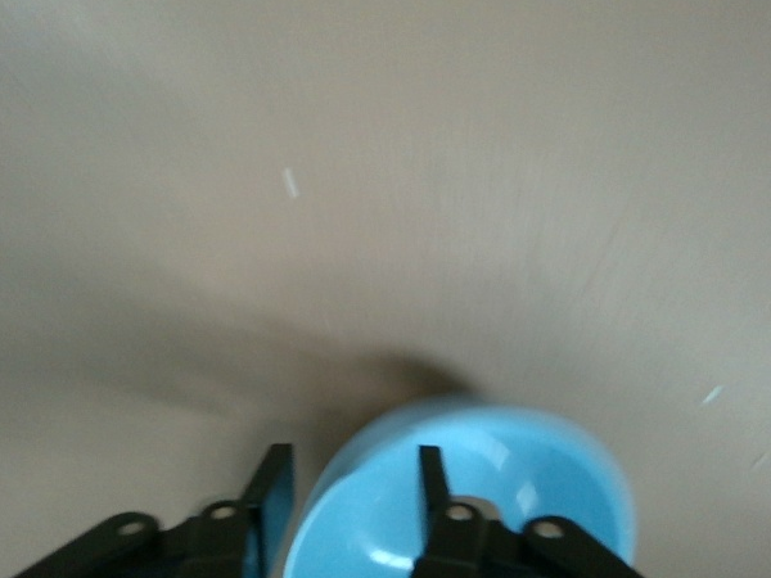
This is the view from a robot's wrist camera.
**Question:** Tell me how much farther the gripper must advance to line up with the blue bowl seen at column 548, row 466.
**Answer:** 21 mm.

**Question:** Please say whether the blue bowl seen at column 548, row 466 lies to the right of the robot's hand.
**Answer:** Yes.

